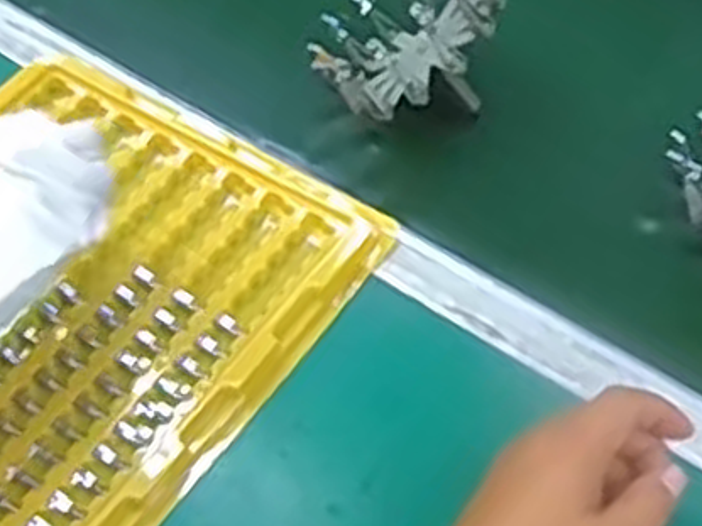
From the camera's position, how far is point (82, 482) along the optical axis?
546 mm

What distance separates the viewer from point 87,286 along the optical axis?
641 mm

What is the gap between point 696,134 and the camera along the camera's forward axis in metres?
0.707

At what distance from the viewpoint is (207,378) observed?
59.0cm

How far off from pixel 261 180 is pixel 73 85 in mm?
139

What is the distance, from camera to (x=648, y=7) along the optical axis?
89.0 centimetres

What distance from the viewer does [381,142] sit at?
28.62 inches

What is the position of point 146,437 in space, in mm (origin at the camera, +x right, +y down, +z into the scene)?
(-102, 87, 568)

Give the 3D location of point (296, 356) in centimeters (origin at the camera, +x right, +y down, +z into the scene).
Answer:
(-2.9, 4.9, 61.3)

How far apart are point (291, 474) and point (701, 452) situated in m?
0.198

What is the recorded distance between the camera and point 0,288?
19.35 inches

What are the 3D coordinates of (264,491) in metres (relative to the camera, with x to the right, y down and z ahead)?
(-0.043, 0.112, 0.566)

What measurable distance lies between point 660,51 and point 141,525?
54.2 cm

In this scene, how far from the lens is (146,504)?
546 millimetres

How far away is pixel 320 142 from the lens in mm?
759
